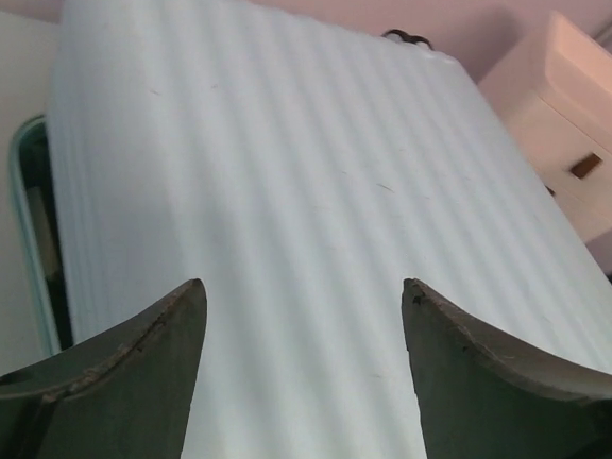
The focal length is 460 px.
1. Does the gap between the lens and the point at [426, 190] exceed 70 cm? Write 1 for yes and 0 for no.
0
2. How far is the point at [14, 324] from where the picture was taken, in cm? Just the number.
37.2
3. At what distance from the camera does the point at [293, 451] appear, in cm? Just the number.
19.2
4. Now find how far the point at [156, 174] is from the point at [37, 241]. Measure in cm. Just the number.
12.2
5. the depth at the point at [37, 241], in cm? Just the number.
29.5
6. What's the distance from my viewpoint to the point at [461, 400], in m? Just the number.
0.091
